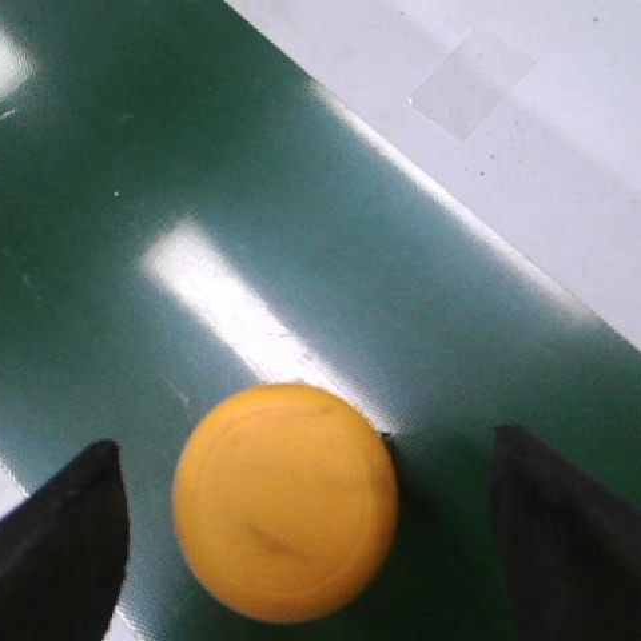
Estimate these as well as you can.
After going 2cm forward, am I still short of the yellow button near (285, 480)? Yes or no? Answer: no
